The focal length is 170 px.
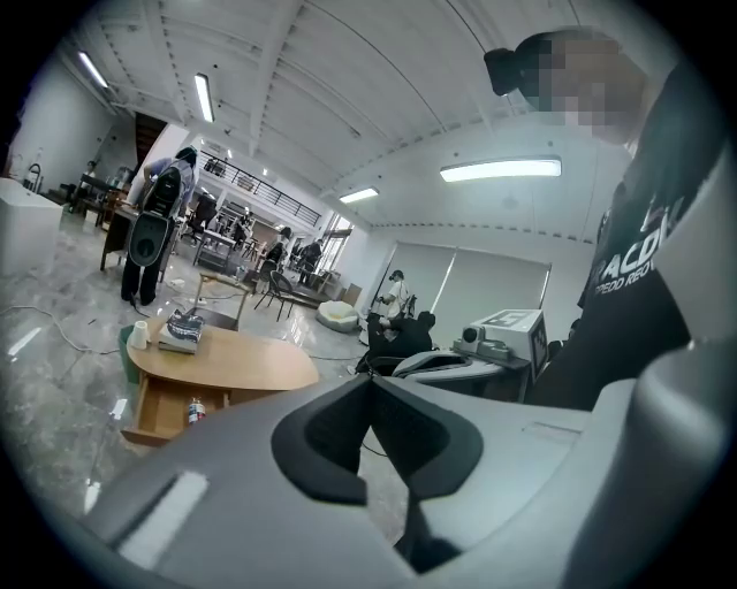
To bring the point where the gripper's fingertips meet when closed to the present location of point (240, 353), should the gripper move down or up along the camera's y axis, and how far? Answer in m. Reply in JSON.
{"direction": "down", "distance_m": 0.285}

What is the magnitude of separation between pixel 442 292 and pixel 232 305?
3.75 metres

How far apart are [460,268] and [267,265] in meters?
3.68

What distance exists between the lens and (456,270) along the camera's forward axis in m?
3.25

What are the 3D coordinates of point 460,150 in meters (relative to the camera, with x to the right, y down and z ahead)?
(1.047, -1.603, 1.505)

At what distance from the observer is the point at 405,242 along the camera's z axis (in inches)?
168.40

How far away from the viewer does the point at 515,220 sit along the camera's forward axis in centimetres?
210.6

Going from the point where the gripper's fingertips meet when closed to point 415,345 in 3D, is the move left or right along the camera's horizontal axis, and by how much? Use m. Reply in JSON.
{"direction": "right", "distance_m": 0.412}

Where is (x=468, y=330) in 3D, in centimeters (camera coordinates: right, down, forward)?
(12.6, 4.9, 19.8)

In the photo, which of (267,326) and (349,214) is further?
(349,214)

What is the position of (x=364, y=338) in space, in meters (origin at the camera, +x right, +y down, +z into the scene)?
(-0.060, 0.987, 3.536)

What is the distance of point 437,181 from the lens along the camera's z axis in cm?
222.6

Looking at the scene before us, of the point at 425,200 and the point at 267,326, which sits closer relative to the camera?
the point at 267,326

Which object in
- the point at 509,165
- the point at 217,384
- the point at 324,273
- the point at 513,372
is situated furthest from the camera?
the point at 324,273

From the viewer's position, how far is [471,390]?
0.13 meters

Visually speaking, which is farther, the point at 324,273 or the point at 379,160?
the point at 324,273

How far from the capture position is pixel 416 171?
2229 millimetres

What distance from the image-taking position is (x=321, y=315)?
3566 millimetres

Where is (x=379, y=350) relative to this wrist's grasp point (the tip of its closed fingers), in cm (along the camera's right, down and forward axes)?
(10.5, 49.7, 146.0)

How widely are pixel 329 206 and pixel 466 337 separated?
488.7 cm

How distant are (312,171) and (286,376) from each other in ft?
13.49

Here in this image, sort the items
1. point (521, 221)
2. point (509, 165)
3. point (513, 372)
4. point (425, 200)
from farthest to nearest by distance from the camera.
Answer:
1. point (425, 200)
2. point (521, 221)
3. point (509, 165)
4. point (513, 372)

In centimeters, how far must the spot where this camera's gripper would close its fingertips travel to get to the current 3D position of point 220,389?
82.9

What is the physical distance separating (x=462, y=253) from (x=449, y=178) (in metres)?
1.96

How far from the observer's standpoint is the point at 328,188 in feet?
12.20

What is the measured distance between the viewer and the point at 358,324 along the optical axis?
4.12 m

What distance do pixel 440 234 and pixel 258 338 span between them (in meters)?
3.77
